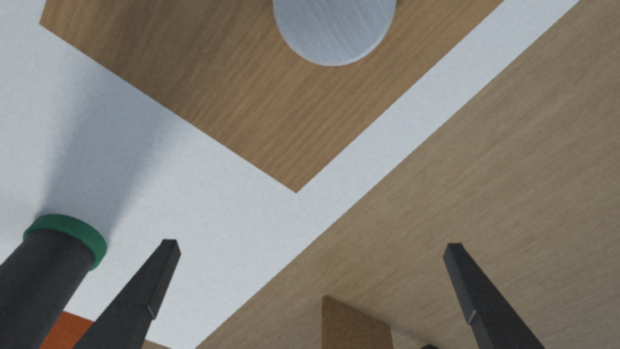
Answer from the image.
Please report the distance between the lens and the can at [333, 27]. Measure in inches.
About 9.5 inches

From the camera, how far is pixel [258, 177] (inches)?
About 14.5 inches

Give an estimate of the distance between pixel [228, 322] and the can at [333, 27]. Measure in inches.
About 90.4 inches

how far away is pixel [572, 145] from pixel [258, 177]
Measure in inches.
About 58.2 inches

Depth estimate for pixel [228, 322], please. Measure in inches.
About 86.8 inches

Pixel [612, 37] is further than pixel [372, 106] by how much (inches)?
About 31.4 inches

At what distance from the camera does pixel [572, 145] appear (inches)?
About 53.2 inches

